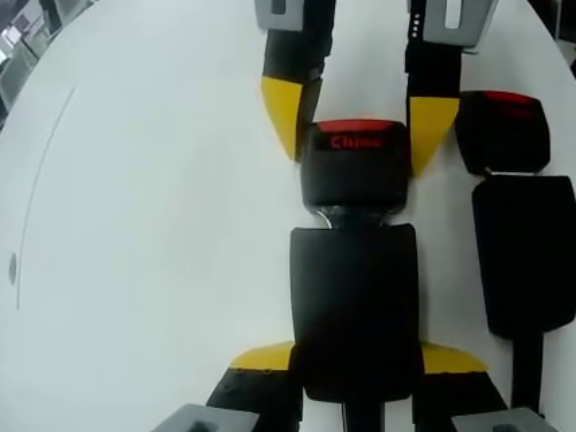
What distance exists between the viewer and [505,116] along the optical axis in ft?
0.336

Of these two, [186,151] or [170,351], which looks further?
[186,151]

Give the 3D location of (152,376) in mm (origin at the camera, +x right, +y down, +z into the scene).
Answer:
(-88, 95, 141)

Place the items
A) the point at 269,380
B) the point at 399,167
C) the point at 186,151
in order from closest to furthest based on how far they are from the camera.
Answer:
1. the point at 269,380
2. the point at 399,167
3. the point at 186,151

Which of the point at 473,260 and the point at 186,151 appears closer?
the point at 473,260

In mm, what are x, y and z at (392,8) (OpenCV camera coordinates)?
(75, -171, 177)

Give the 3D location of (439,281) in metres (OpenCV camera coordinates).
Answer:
(0.070, 0.032, 0.119)

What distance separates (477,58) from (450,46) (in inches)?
4.21

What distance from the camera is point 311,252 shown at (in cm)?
10.2

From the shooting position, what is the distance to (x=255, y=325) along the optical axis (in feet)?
0.445

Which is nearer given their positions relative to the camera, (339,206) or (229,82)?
(339,206)

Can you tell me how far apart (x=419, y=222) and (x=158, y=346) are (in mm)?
162

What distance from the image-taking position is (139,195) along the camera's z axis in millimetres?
176

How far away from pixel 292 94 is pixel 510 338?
0.148 m

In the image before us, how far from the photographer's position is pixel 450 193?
0.129m

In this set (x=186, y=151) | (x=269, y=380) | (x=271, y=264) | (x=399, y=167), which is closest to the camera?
(x=269, y=380)

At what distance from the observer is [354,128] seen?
0.405ft

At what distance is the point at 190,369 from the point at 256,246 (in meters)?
0.080

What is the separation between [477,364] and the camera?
6.9 centimetres

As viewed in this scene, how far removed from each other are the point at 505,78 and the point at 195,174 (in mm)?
217

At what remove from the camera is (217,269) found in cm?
14.8

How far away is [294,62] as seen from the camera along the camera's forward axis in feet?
0.376

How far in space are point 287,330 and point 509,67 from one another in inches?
8.96
